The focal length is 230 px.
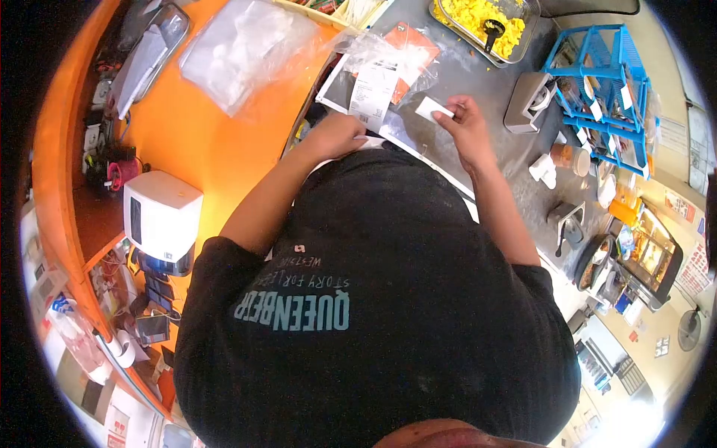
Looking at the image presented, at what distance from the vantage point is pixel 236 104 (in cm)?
41.8

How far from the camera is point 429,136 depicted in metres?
0.525

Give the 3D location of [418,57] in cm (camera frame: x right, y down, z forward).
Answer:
(8.6, -33.3, 36.6)

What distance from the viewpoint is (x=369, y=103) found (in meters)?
0.425

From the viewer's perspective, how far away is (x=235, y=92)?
1.307 feet

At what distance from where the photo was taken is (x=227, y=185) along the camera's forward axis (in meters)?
0.506

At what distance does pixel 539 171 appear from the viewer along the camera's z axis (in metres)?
0.594

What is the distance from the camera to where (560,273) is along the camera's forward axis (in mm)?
2501

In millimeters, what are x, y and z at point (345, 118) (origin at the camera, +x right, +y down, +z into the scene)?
(-54, -191, 384)

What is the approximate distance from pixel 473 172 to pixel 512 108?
0.361m

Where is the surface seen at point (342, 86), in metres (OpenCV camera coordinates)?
(-0.074, -0.308, 0.444)

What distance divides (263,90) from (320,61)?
147mm

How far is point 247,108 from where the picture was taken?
1.409 ft

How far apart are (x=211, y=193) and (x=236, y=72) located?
1.064 ft

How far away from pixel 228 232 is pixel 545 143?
87.2cm

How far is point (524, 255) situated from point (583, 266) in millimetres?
1017

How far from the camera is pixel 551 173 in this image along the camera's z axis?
59.2 cm
